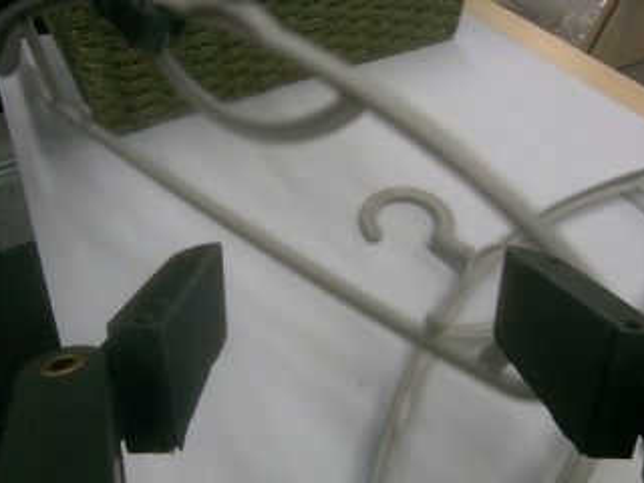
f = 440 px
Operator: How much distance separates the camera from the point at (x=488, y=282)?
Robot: 27.9 cm
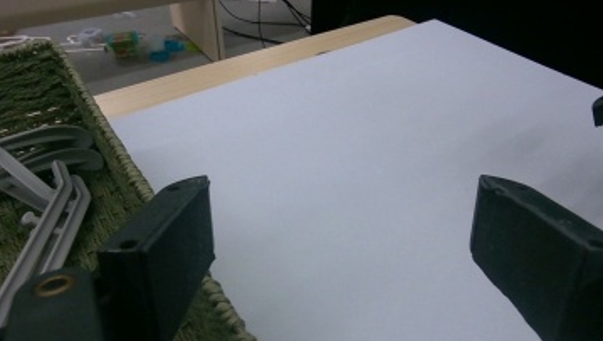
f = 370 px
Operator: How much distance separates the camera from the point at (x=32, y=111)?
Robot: 30.7 cm
